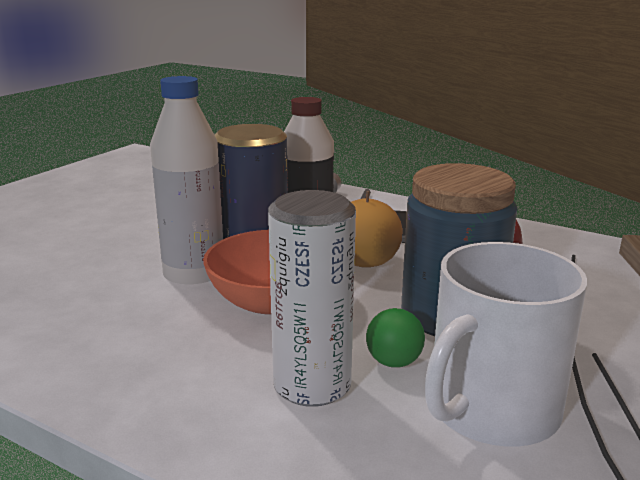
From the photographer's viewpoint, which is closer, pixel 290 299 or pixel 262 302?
pixel 290 299

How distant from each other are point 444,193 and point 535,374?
14.4 centimetres

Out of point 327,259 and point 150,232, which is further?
point 150,232

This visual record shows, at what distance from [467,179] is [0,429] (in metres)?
0.369

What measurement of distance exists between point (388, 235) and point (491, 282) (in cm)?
16.0

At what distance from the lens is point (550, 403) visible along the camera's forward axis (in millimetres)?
405

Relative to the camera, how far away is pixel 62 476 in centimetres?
148.6

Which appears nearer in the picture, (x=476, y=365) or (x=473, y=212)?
(x=476, y=365)

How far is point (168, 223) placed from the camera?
58.3 centimetres

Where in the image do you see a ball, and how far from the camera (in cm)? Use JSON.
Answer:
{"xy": [395, 337], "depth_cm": 46.3}

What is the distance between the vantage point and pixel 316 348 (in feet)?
1.386

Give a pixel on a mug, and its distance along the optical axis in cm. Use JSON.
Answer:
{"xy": [504, 342], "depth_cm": 38.3}

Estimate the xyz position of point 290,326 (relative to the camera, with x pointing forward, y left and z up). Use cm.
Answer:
(42.0, 1.8, -5.3)

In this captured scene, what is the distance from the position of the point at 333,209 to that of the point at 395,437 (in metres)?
0.145

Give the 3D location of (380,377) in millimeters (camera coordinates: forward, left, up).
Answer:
(475, -42, -96)

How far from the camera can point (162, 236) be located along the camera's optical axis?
595mm

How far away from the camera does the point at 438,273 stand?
19.56 inches

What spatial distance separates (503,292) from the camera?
1.509ft

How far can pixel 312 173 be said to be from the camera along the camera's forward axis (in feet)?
2.210
